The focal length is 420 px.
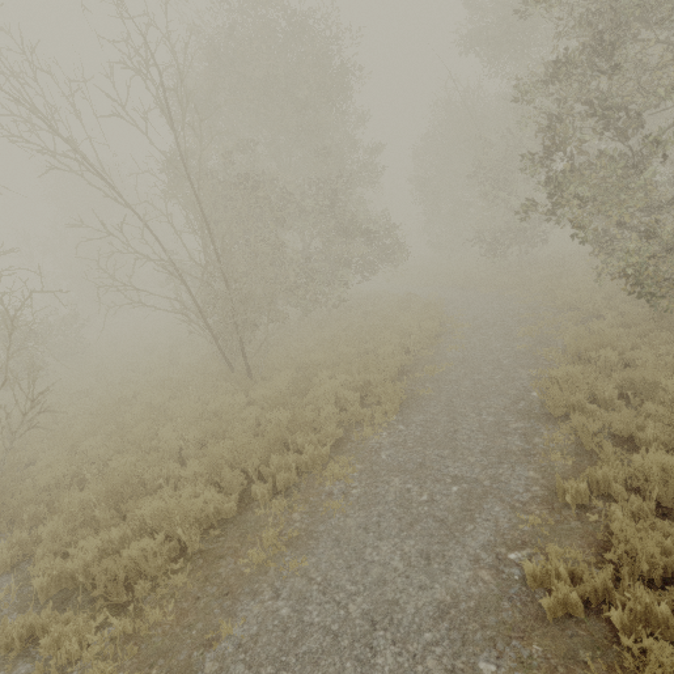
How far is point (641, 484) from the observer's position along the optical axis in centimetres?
537

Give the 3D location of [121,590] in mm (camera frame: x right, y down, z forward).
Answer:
(-2631, 3092, 5284)

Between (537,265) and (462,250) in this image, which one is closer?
(537,265)

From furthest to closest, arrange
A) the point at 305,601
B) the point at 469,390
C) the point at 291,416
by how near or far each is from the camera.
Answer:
the point at 469,390 → the point at 291,416 → the point at 305,601

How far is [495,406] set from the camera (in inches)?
332

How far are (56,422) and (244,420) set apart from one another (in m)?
6.69

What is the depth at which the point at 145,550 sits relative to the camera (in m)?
5.71

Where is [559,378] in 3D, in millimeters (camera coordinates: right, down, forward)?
(4245, 787, 7919)

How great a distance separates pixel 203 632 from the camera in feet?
15.3

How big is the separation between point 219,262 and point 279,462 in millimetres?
6581

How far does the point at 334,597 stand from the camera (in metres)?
4.77

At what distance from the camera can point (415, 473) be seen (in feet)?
22.2

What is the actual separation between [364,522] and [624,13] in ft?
32.0

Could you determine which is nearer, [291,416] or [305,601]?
[305,601]

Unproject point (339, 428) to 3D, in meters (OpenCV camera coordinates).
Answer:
(0.06, 1.91, 8.86)

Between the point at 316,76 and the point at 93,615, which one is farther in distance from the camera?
the point at 316,76

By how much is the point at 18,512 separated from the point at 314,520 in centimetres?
522

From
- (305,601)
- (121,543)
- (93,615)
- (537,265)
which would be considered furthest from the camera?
(537,265)

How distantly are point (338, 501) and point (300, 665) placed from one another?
2450 mm

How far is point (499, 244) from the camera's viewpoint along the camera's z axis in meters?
21.3

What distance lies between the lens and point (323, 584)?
498 cm

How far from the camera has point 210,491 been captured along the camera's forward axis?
7.14 m
